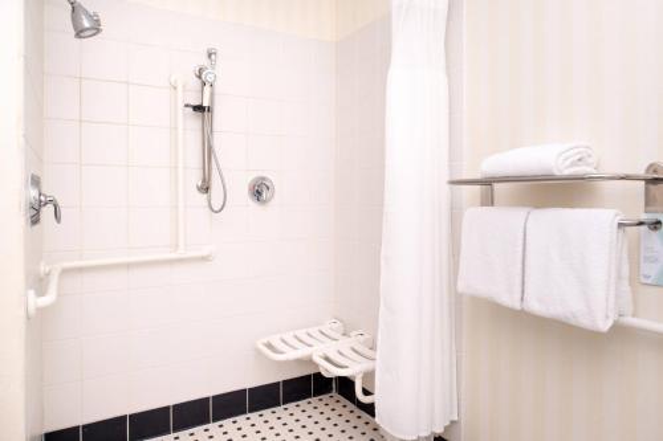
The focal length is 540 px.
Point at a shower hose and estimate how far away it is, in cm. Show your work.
Position in the image: (216, 164)
Opposite edges: (206, 111), (219, 212)
Size in the image = sqrt((219 - 206)**2 + (212 - 111)**2) = 102 px
Physical size ~ 46.0 cm
Depth = focal length * physical size / size in the image = 540 * 46.0 / 102 = 243.5 cm
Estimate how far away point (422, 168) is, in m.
2.062
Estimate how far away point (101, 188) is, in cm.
228.8
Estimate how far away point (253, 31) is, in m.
2.619
